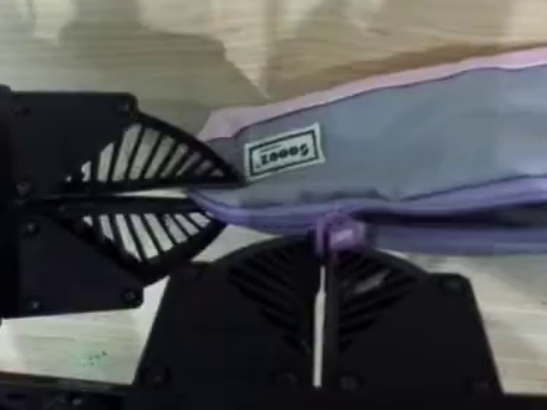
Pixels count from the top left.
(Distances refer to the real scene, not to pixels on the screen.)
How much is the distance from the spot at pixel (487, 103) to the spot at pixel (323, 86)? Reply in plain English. Straight-line distance, the spot at pixel (487, 103) to the spot at pixel (323, 86): 91 mm.
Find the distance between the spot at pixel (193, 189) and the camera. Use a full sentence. The spot at pixel (193, 189) has a depth from the camera of 237 mm.
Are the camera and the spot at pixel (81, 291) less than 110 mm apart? No.
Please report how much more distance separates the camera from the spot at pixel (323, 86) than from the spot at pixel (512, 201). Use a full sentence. From the camera, the spot at pixel (323, 86) is more distant than the spot at pixel (512, 201) by 85 mm.
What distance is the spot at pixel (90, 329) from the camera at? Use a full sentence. The estimated depth of the spot at pixel (90, 329) from the camera is 409 mm.
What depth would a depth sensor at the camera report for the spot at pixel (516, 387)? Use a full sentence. The spot at pixel (516, 387) lies at roughly 362 mm from the camera.
